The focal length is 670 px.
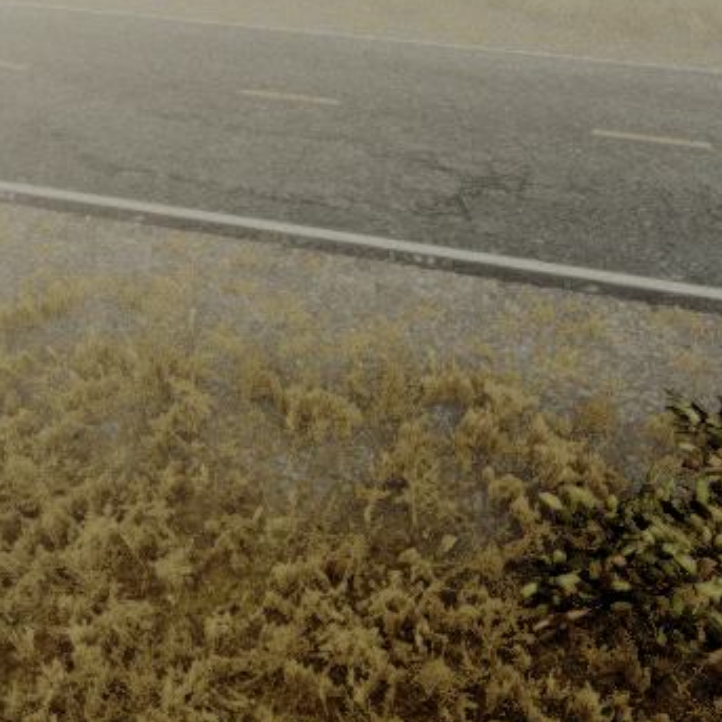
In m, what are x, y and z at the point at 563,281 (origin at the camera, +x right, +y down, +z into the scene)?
(2.40, -0.98, 8.18)

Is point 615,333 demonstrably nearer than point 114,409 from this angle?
No

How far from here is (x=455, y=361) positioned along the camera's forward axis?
729 cm

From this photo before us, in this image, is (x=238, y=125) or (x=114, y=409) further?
(x=238, y=125)

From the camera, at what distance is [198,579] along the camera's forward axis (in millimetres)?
5609

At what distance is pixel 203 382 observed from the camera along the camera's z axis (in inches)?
270

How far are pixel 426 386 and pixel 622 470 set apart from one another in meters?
1.92

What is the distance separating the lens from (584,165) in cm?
989

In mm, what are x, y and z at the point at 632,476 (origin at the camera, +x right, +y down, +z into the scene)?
(2443, 1024, 6371)

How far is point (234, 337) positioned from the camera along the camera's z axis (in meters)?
7.28

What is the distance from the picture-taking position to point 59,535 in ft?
18.9

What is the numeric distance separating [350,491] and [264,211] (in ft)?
14.2

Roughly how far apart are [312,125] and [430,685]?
8.24m

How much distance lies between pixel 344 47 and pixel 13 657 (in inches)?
468

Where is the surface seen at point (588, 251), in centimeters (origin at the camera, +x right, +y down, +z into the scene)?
(281, -139, 850)

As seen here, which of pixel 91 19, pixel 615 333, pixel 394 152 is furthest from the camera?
pixel 91 19

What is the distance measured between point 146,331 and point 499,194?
5.11m

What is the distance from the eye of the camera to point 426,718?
198 inches

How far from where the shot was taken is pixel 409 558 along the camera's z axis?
5.68m

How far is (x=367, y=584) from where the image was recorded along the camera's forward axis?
18.6ft

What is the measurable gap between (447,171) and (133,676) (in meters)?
7.58

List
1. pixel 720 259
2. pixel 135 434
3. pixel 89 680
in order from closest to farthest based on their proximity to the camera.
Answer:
pixel 89 680 < pixel 135 434 < pixel 720 259

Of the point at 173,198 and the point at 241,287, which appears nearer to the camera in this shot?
the point at 241,287
